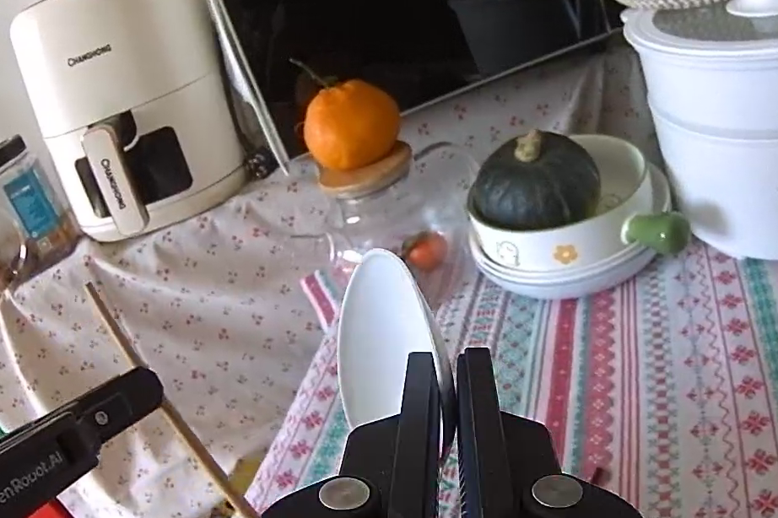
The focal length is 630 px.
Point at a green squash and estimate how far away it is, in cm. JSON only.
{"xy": [539, 180], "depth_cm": 47.4}
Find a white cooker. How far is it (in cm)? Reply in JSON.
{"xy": [769, 89], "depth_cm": 36.0}
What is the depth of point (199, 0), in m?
0.66
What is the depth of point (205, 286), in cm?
68.0
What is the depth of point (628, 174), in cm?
49.4
